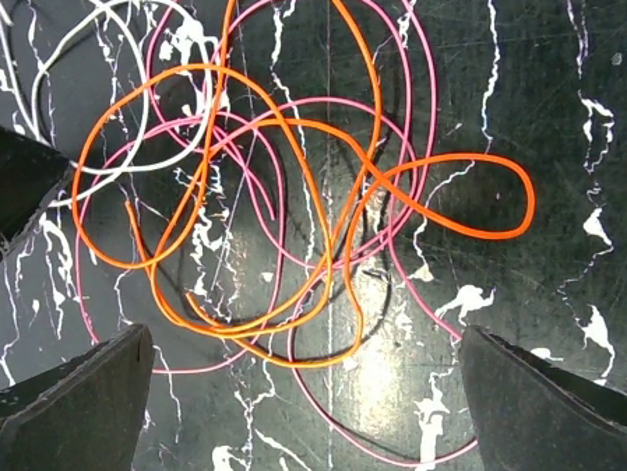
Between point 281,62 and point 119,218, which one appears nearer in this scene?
point 281,62

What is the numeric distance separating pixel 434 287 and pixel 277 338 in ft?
0.240

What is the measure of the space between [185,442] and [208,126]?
15.5 cm

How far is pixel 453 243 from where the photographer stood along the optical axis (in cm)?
19.2

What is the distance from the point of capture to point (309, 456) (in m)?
0.234

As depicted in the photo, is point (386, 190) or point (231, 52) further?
point (231, 52)

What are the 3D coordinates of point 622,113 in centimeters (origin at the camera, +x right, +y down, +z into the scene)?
(9.1, -3.6, 16.3)

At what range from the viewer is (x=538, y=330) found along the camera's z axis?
0.601 feet

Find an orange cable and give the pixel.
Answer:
(373, 94)

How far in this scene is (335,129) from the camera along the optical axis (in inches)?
7.69

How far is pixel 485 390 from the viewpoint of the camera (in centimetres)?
12.7

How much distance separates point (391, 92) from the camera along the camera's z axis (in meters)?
0.193

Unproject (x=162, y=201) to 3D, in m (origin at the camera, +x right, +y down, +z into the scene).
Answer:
(-0.068, -0.015, 0.248)

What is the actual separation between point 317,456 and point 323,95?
150 mm

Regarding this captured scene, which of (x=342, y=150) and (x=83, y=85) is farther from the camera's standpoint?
(x=83, y=85)

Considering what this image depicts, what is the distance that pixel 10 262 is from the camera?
30.5 cm

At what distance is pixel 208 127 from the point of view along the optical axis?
8.75 inches

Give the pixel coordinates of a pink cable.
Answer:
(432, 115)

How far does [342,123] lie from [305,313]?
7.7 cm
